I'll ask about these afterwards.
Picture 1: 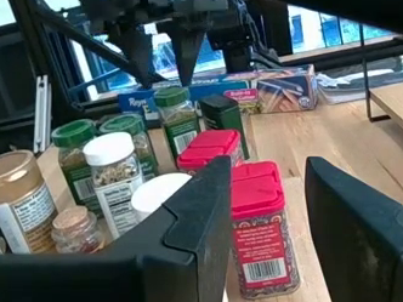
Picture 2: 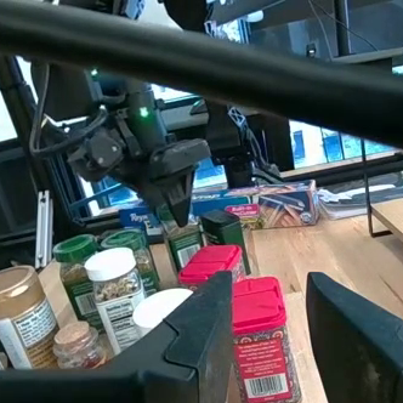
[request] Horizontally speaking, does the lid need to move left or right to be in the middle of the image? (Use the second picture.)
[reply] right
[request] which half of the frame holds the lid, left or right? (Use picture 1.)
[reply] left
